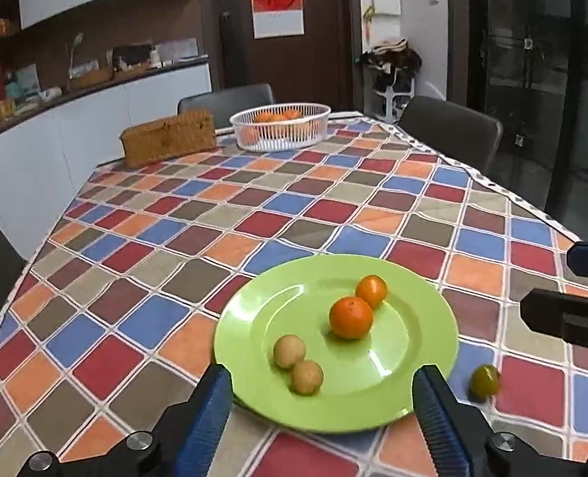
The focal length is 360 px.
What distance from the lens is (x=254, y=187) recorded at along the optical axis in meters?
0.664

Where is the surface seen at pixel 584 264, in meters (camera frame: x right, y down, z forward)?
(0.150, 0.009, 0.143)

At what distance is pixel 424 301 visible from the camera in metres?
0.332

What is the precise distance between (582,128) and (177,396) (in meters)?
1.567

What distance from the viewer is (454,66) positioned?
1664mm

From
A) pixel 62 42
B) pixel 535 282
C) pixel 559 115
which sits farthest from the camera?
pixel 62 42

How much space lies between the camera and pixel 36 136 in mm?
1363

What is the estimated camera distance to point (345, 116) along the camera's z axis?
3.797ft

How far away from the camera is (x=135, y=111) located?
1.735 meters

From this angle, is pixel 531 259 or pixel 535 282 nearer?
pixel 535 282

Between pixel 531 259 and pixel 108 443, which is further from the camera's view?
pixel 531 259

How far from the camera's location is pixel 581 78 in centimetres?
98.4

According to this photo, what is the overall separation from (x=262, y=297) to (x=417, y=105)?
76.1cm

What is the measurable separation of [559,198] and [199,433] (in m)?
1.689

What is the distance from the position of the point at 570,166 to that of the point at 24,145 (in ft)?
7.611

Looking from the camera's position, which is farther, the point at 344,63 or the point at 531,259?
the point at 344,63

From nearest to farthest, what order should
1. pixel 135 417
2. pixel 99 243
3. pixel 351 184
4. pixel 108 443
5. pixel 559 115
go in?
pixel 108 443
pixel 135 417
pixel 99 243
pixel 351 184
pixel 559 115

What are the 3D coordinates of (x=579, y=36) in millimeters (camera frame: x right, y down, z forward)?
(1072, -845, 920)

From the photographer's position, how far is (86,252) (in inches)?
20.85

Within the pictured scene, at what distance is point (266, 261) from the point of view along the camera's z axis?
447mm

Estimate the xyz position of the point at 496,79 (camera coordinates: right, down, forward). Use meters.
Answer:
(1.027, -0.869, 1.553)

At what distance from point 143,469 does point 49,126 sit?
78.93 inches

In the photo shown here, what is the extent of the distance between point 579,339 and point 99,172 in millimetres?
1094
